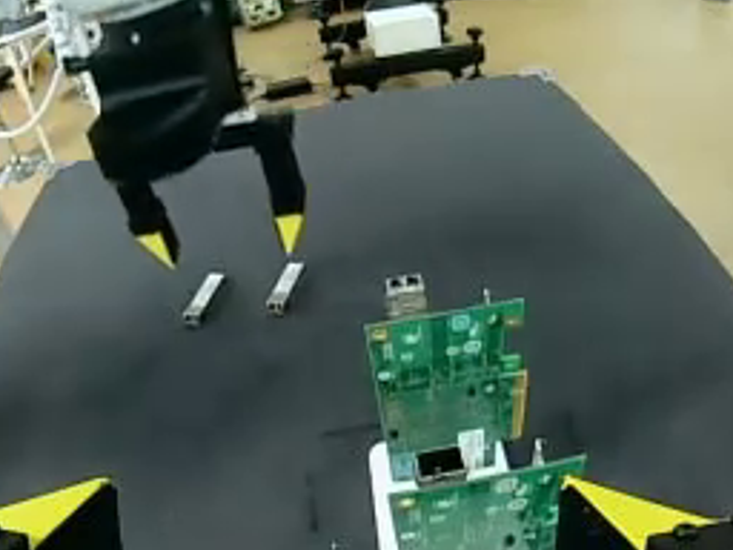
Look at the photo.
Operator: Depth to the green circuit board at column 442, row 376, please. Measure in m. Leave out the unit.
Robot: 0.255
